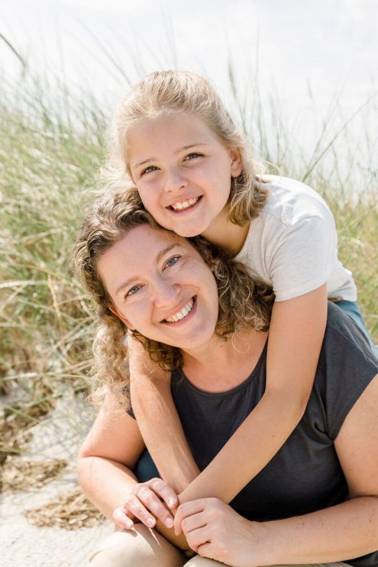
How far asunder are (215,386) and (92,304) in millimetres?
575

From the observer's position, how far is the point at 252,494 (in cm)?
225

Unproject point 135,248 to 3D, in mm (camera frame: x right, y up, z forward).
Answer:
(-175, 115, 2236)

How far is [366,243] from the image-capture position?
386 centimetres

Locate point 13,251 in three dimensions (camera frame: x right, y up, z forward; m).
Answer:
(-1.07, 0.20, 4.15)

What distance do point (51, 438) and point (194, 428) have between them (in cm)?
166

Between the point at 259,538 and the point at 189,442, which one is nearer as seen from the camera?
the point at 259,538

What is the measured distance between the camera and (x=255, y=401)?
7.45 feet

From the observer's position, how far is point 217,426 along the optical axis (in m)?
2.32

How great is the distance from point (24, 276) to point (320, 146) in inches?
74.6

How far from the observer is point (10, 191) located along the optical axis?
4512 millimetres

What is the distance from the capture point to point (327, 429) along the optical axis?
6.98ft

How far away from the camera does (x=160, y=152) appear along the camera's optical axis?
2.30 metres

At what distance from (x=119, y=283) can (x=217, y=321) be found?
35 cm

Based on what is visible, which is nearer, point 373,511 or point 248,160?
point 373,511

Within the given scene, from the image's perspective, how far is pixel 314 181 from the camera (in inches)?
155

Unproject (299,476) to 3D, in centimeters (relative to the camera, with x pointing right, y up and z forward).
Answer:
(35, -61, 217)

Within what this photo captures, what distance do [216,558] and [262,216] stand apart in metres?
1.16

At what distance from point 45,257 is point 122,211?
2046mm

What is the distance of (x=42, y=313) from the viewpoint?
13.5 feet
